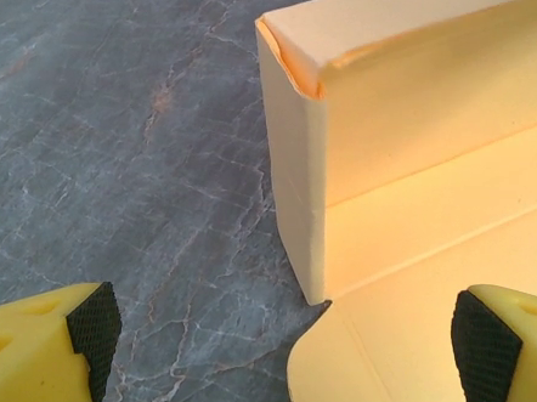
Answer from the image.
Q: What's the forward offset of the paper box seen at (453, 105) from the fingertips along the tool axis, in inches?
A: 4.4 in from the fingertips.
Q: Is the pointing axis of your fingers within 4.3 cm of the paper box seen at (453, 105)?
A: Nope
